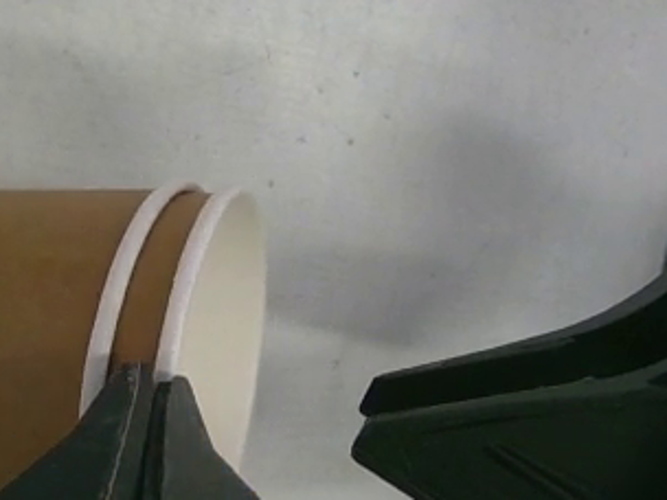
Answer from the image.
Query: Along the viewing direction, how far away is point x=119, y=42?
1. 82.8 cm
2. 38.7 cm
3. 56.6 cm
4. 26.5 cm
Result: 4.
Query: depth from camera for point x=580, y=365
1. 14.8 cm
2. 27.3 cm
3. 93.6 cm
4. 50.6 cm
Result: 2.
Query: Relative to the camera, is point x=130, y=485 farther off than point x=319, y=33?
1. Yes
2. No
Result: 2.
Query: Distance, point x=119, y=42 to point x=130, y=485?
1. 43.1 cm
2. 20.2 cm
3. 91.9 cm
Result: 2.
